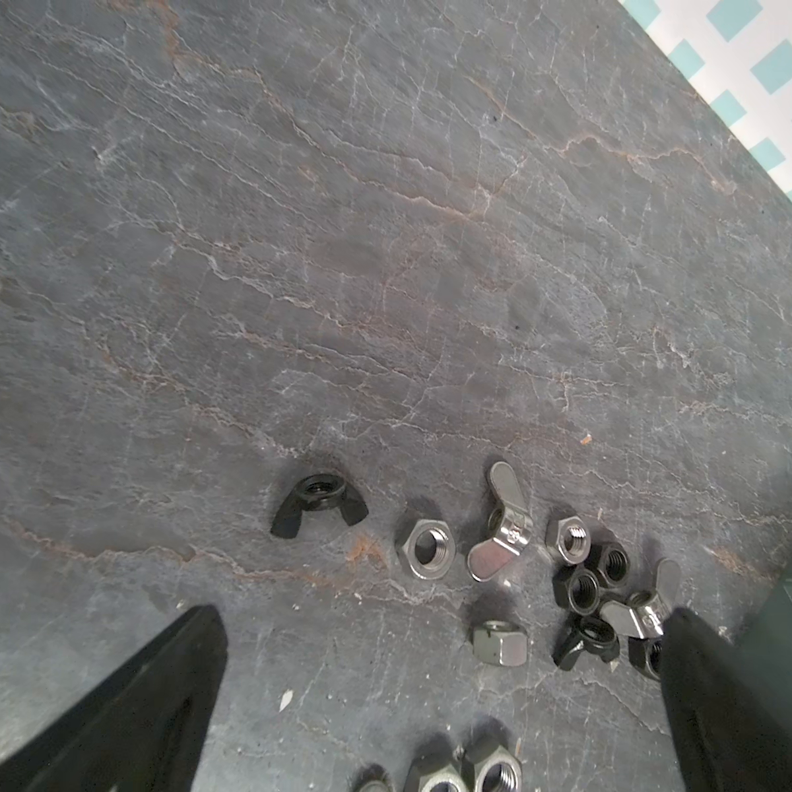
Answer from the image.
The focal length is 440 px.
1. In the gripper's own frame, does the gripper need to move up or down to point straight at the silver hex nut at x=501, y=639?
down
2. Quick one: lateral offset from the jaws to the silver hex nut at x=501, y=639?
2.8 cm right
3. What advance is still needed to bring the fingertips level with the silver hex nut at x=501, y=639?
about 5.9 cm
